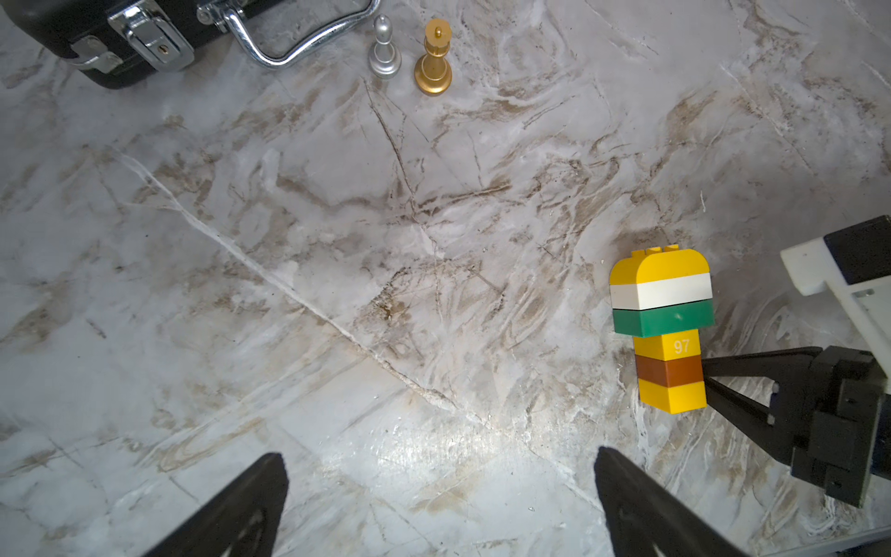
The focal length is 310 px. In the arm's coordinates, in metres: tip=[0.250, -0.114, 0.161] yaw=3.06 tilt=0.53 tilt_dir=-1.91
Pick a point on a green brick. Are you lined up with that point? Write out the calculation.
Green brick: at (679, 318)
Spot straight below the gripper: (411, 366)
Gap right in the picture ~ 0.203 m
Gap up in the picture ~ 0.037 m
Picture right, in the arm's axes = (cos(yaw), sin(yaw)) = (cos(3.06), sin(3.06)) = (-0.997, 0.082)
Picture up, in the arm's axes = (-sin(yaw), cos(yaw)) = (-0.082, -0.997)
Move = gap right * picture right + gap up * picture up = 0.203 * (-0.997, 0.082) + 0.037 * (-0.082, -0.997) = (-0.205, -0.020) m
Target = tip + move = (0.250, -0.114) + (-0.205, -0.020) = (0.045, -0.134) m
Length of the move = sqrt((-0.205)**2 + (-0.020)**2) = 0.206 m
Lined up (within 0.02 m)? 0.206 >= 0.02, so no
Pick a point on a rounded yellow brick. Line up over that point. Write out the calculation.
Rounded yellow brick: at (657, 263)
Spot straight below the gripper: (411, 366)
Gap right in the picture ~ 0.184 m
Gap up in the picture ~ 0.075 m
Picture right, in the arm's axes = (cos(yaw), sin(yaw)) = (cos(3.06), sin(3.06)) = (-0.997, 0.082)
Picture up, in the arm's axes = (-sin(yaw), cos(yaw)) = (-0.082, -0.997)
Move = gap right * picture right + gap up * picture up = 0.184 * (-0.997, 0.082) + 0.075 * (-0.082, -0.997) = (-0.190, -0.060) m
Target = tip + move = (0.250, -0.114) + (-0.190, -0.060) = (0.060, -0.174) m
Length of the move = sqrt((-0.190)**2 + (-0.060)**2) = 0.199 m
Lined up to begin with (within 0.02 m)? 0.199 >= 0.02, so no
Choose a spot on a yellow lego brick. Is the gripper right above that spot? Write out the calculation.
Yellow lego brick: at (679, 399)
Spot straight below the gripper: (411, 366)
Gap right in the picture ~ 0.204 m
Gap up in the picture ~ -0.021 m
Picture right, in the arm's axes = (cos(yaw), sin(yaw)) = (cos(3.06), sin(3.06)) = (-0.997, 0.082)
Picture up, in the arm's axes = (-sin(yaw), cos(yaw)) = (-0.082, -0.997)
Move = gap right * picture right + gap up * picture up = 0.204 * (-0.997, 0.082) + (-0.021) * (-0.082, -0.997) = (-0.202, 0.038) m
Target = tip + move = (0.250, -0.114) + (-0.202, 0.038) = (0.048, -0.076) m
Length of the move = sqrt((-0.202)**2 + 0.038**2) = 0.206 m
Lined up (within 0.02 m)? 0.206 >= 0.02, so no
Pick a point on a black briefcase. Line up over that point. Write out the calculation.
Black briefcase: at (128, 39)
Spot straight below the gripper: (411, 366)
Gap right in the picture ~ -0.173 m
Gap up in the picture ~ 0.196 m
Picture right, in the arm's axes = (cos(yaw), sin(yaw)) = (cos(3.06), sin(3.06)) = (-0.997, 0.082)
Picture up, in the arm's axes = (-sin(yaw), cos(yaw)) = (-0.082, -0.997)
Move = gap right * picture right + gap up * picture up = -0.173 * (-0.997, 0.082) + 0.196 * (-0.082, -0.997) = (0.156, -0.210) m
Target = tip + move = (0.250, -0.114) + (0.156, -0.210) = (0.406, -0.324) m
Length of the move = sqrt(0.156**2 + (-0.210)**2) = 0.262 m
Lined up to begin with (within 0.02 m)? 0.262 >= 0.02, so no
